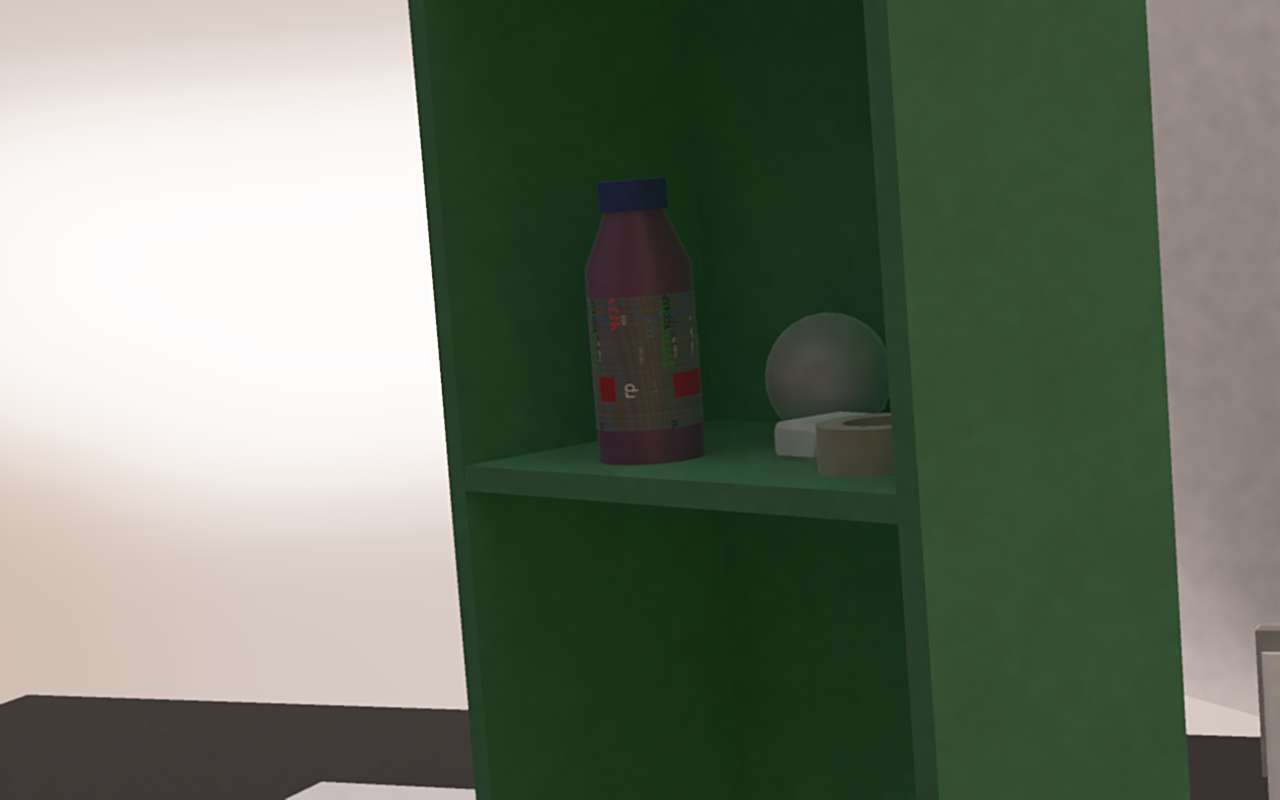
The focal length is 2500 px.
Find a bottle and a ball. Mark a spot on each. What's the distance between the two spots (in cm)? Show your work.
Bottle: pixel (643, 331), depth ≈ 107.6 cm
Ball: pixel (827, 368), depth ≈ 109.0 cm
Gap across the image ≈ 8.2 cm
Depth gap = 109.0 - 107.6 = 1.4 cm
Total distance = sqrt(gap across the image^2 + depth gap^2) = sqrt(8.2^2 + 1.4^2) = 8.3 cm
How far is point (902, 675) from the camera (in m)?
1.167
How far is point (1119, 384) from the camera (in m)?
1.016
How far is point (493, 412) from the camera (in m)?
1.139
